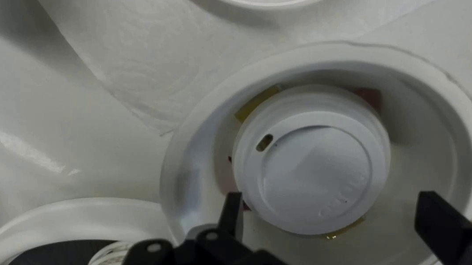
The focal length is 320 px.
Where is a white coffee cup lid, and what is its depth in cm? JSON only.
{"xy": [312, 148], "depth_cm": 16.8}
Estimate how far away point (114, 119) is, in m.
0.187
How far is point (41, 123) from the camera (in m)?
0.187
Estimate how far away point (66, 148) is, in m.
0.196
